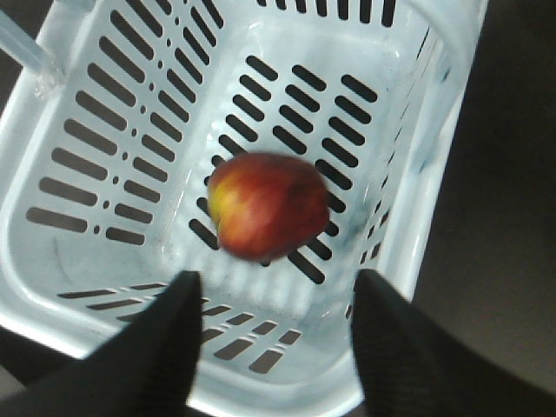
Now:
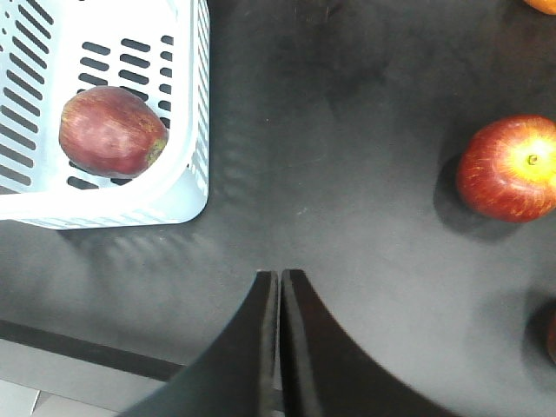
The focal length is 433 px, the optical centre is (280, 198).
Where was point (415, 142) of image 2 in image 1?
out of view
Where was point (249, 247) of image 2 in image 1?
hidden
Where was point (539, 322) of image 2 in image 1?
out of view
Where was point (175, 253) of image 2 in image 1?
hidden
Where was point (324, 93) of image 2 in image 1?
[544, 234]
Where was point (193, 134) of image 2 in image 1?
hidden
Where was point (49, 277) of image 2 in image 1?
hidden
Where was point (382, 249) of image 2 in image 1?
out of view
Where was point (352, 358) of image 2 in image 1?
on the gripper
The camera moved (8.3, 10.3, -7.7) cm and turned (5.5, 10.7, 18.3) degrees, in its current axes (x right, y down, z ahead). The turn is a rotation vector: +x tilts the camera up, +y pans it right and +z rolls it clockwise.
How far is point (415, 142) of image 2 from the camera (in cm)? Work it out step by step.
Same point in image 1: out of view, so can't triangulate
Depth by eye ≈ 38.1 cm
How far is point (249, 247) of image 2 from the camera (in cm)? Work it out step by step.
Same point in image 1: hidden, so can't triangulate
Depth by eye ≈ 36.3 cm
